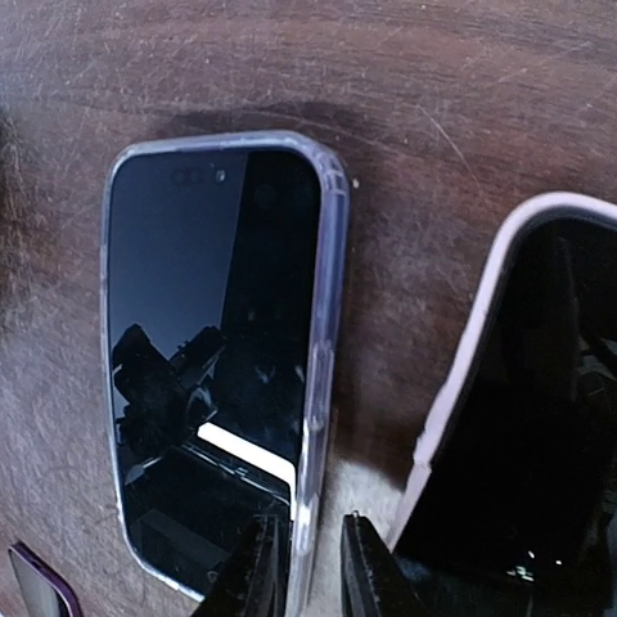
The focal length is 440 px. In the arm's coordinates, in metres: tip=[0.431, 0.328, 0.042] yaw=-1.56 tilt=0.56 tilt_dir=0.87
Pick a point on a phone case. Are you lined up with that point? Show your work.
Phone case: at (327, 166)
Where the gripper would land: (340, 499)
Gap right in the picture ≈ 0.004 m
Gap up in the picture ≈ 0.084 m
Picture right, in the arm's axes = (cos(yaw), sin(yaw)) = (cos(-1.56), sin(-1.56)) = (0.011, -1.000)
Picture up, in the arm's axes = (-sin(yaw), cos(yaw)) = (1.000, 0.011)
Move = gap right × picture right + gap up × picture up = 0.004 × (0.011, -1.000) + 0.084 × (1.000, 0.011) = (0.084, -0.003) m
Target = tip + move = (0.431, 0.328) + (0.084, -0.003) = (0.515, 0.325) m
Length of the move = √(0.084² + (-0.003)²) = 0.084 m
Lined up (within 0.02 m)? 0.084 ≥ 0.02, so no
